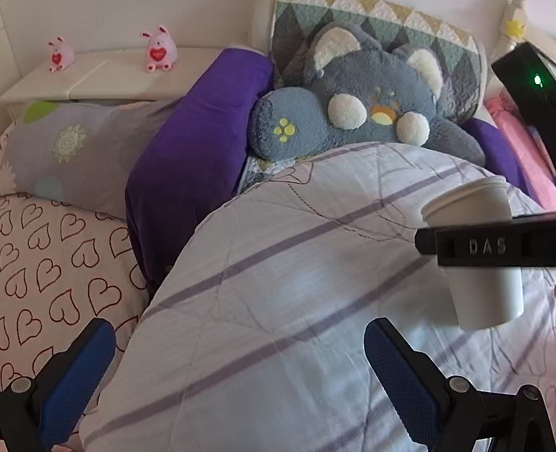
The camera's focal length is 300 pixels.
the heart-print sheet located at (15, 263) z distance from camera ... 58.2 centimetres
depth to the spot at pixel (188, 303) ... 18.0 centimetres
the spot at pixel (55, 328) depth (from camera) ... 51.3 centimetres
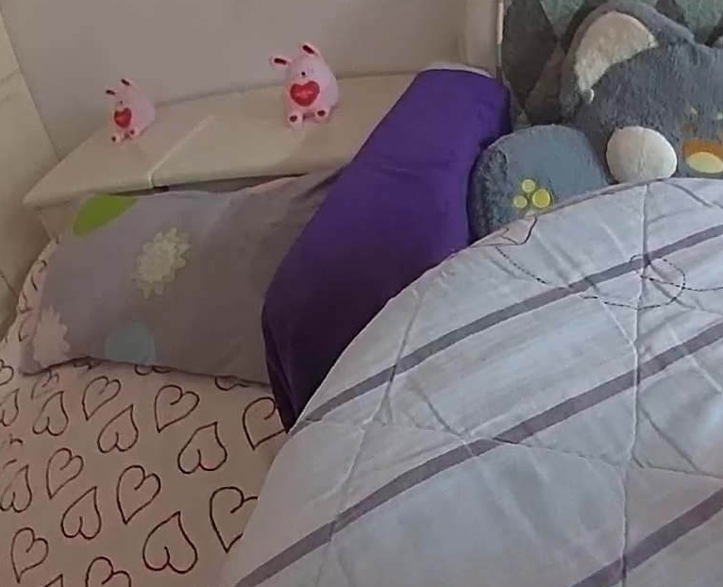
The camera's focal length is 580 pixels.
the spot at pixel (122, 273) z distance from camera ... 96.9 centimetres
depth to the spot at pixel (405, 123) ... 78.6 centimetres
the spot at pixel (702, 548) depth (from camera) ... 16.5 centimetres
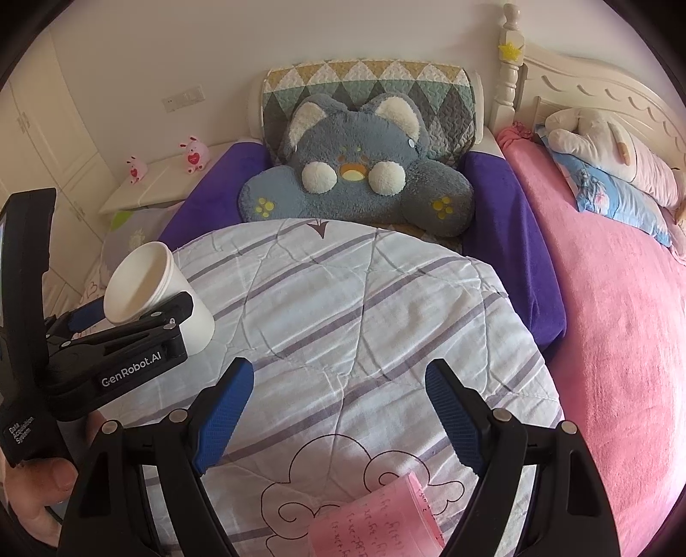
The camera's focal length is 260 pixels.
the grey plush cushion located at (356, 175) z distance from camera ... 63.4 centimetres
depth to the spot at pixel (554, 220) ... 45.2 centimetres
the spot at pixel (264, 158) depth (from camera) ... 75.2 centimetres
